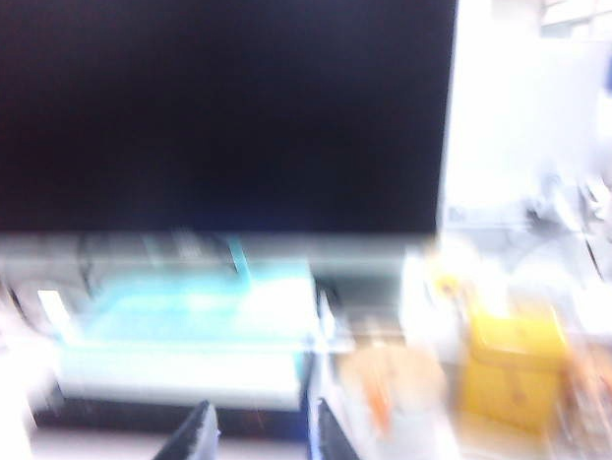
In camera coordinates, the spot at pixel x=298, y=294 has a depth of 51.0 cm.
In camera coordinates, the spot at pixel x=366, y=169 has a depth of 41.2 cm.
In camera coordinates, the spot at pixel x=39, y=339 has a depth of 59.2 cm.
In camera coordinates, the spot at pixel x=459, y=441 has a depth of 39.6 cm.
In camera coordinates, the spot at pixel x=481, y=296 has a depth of 42.9 cm.
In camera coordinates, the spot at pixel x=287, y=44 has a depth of 38.1 cm.
